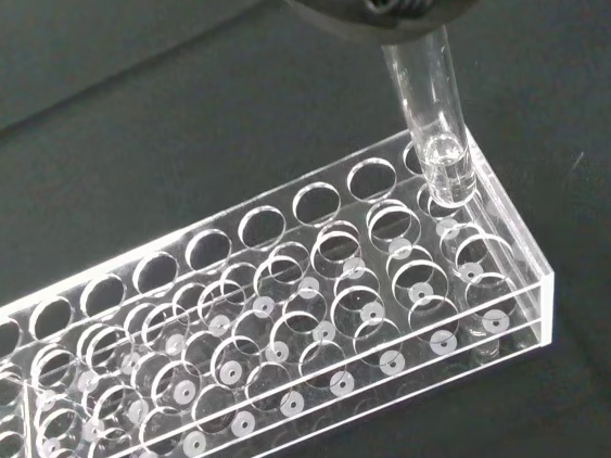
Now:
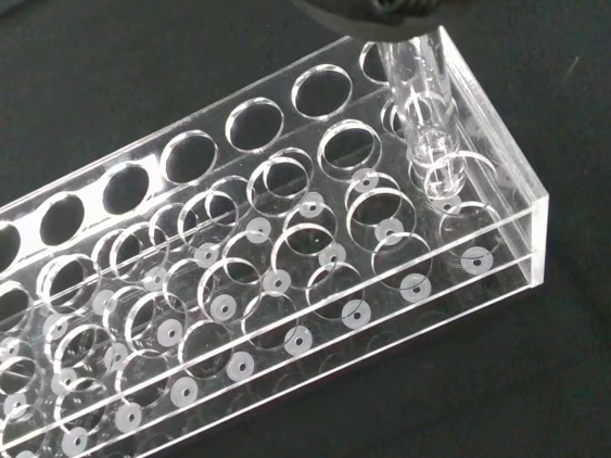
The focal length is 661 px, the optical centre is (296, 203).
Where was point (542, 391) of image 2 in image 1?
[549, 434]
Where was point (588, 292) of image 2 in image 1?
[590, 352]
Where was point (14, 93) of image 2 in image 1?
[95, 160]
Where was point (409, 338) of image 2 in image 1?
[436, 386]
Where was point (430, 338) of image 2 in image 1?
[454, 386]
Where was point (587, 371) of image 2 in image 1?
[588, 419]
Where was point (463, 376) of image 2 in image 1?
[483, 419]
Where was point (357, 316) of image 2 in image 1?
[393, 364]
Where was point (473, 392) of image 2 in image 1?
[491, 433]
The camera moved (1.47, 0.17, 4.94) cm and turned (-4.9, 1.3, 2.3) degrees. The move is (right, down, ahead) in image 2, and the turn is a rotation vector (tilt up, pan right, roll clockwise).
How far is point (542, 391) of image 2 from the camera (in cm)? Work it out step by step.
In image 1: (549, 434)
Lens distortion: small
Without the rotation = (549, 434) rotated by (4.9, -1.3, -2.3) degrees = (534, 361)
Shift in y = 361 - 391 = -30 px
Pixels from centre = 361 - 203 = 158 px
Depth = (focal length * move down - pixels from centre * move ahead) / shift = (661 * 0.17 - 158 * 4.94) / (-30) = (112.37 - 780.52) / (-30) = -668.15 / (-30) = 22.3 cm
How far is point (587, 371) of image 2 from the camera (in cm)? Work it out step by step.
In image 1: (588, 419)
Lens distortion: small
Without the rotation = (588, 419) rotated by (4.9, -1.3, -2.3) degrees = (571, 345)
Shift in y = 345 - 371 = -26 px
Pixels from centre = 345 - 203 = 142 px
Depth = (focal length * move down - pixels from centre * move ahead) / shift = (661 * 0.17 - 142 * 4.94) / (-26) = (112.37 - 701.48) / (-26) = -589.11 / (-26) = 22.7 cm
